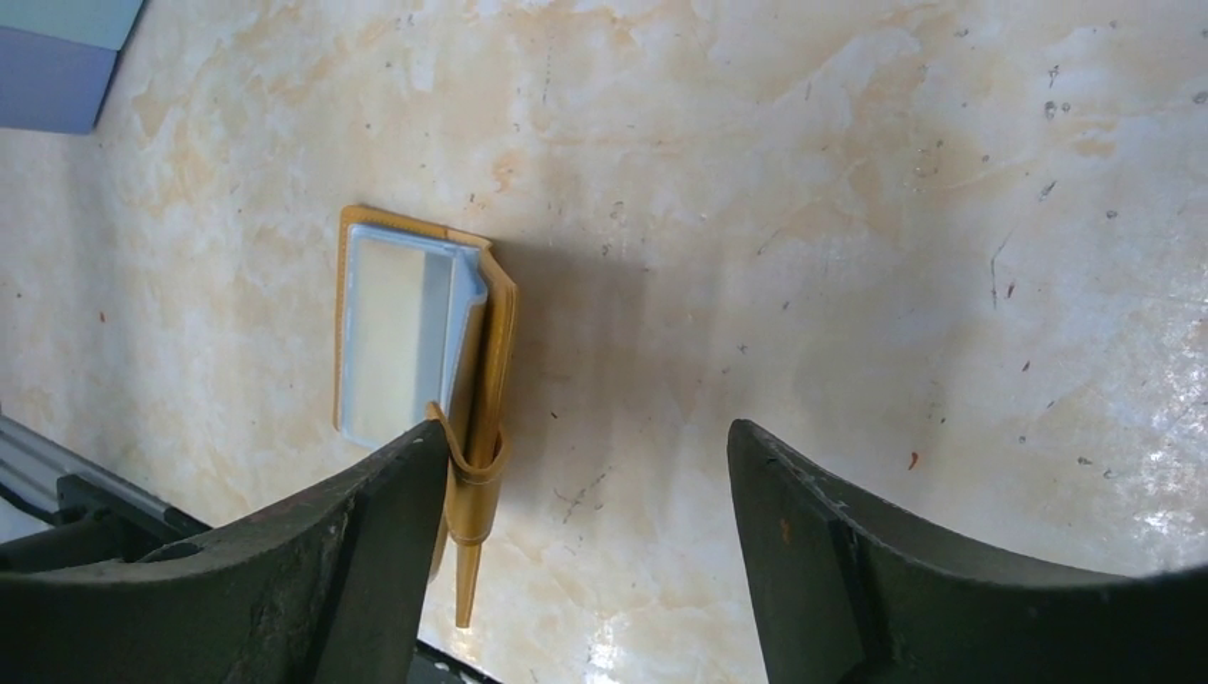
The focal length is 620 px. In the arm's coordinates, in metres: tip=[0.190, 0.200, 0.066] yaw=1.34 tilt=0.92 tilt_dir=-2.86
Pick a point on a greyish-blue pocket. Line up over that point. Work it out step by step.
Greyish-blue pocket: pixel (405, 335)
Going straight down, the gripper lands at: (684, 396)
Offset right in the image: about -0.118 m
Offset up in the image: about 0.013 m
Image right, in the arm's axes = (cos(yaw), sin(yaw)) = (cos(1.34), sin(1.34)) = (0.229, 0.973)
Image up, in the arm's axes = (-sin(yaw), cos(yaw)) = (-0.973, 0.229)
Move = offset right * image right + offset up * image up = -0.118 * (0.229, 0.973) + 0.013 * (-0.973, 0.229) = (-0.040, -0.112) m
New position = tip + move = (0.190, 0.200) + (-0.040, -0.112) = (0.150, 0.088) m
Distance to move = sqrt((-0.040)^2 + (-0.112)^2) = 0.119 m
Lined up already (within 0.02 m)? 0.119 >= 0.02, so no
